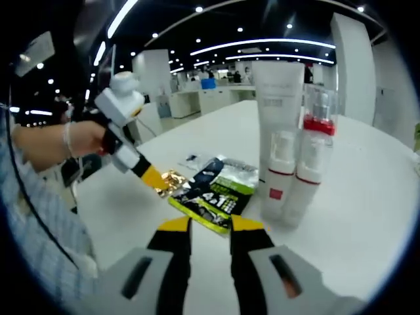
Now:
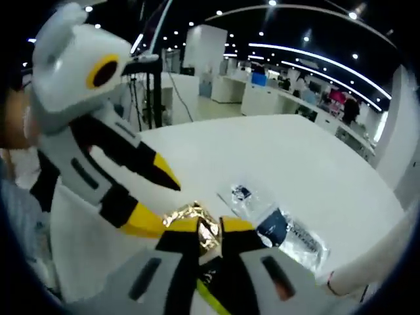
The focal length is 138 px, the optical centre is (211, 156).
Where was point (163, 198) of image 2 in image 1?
hidden
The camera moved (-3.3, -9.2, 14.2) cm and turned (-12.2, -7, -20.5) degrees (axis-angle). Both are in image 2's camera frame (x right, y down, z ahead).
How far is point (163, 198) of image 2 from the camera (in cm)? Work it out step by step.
In image 1: hidden, so can't triangulate
Depth by eye ≈ 14.3 cm
